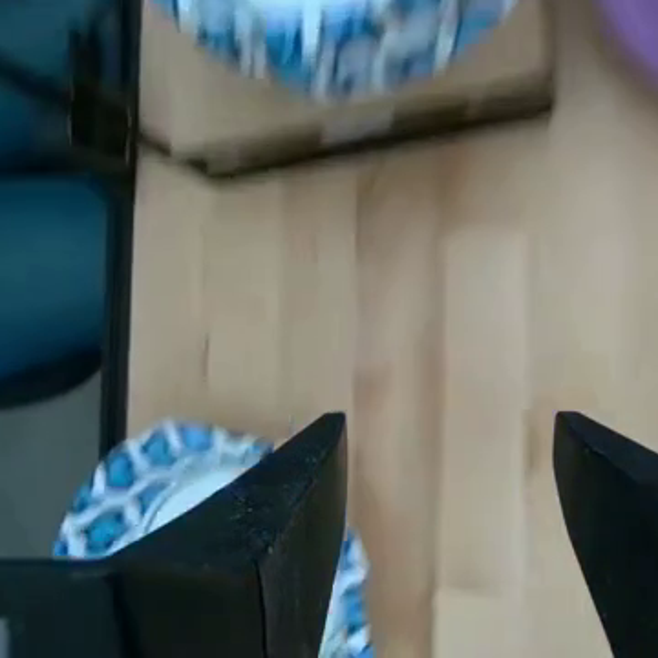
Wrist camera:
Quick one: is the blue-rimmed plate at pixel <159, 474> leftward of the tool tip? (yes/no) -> yes
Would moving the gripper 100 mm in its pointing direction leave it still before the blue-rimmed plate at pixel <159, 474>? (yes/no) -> yes
